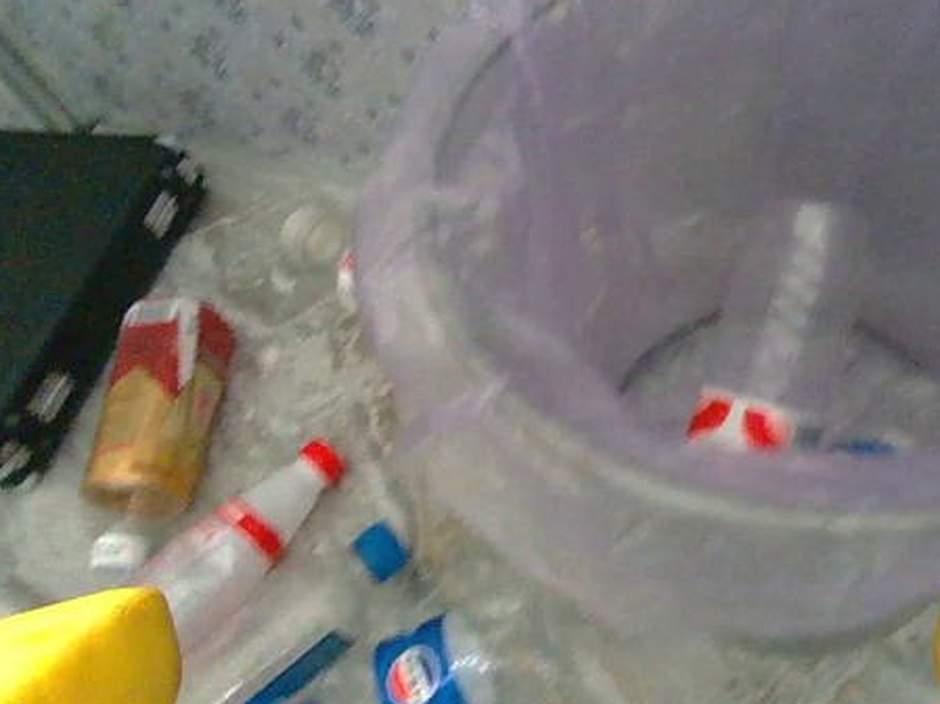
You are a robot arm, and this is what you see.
[INFO] end effector tip to the red-labelled bottle at pixel [746, 422] distance (m): 0.33
[INFO] the pale purple bin at pixel [507, 418] distance from fingertips (m): 0.13
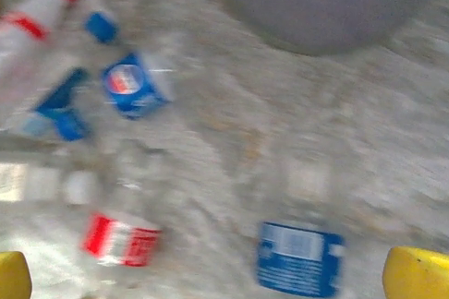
[INFO] end effector tip to the blue-label bottle at pixel [299, 257] distance (m): 0.18
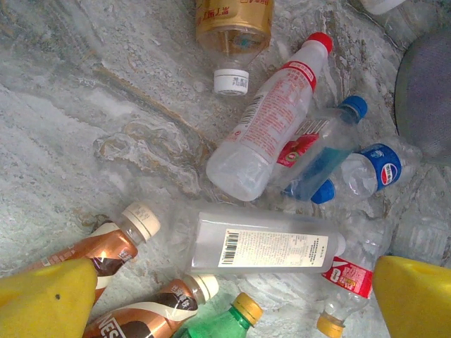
[INFO] end effector tip to the gold-labelled bottle at pixel [232, 29] distance (m): 0.19
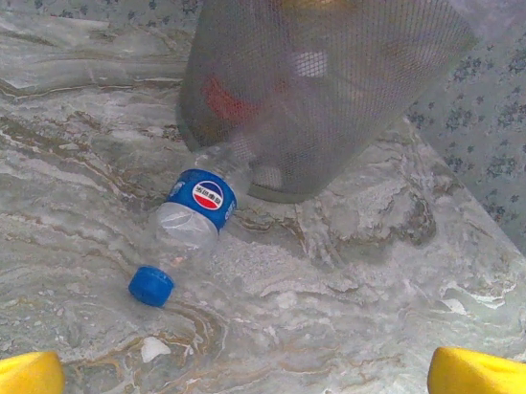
[INFO] end effector tip to the blue-labelled bottle at pixel [195, 206] distance (m): 0.22
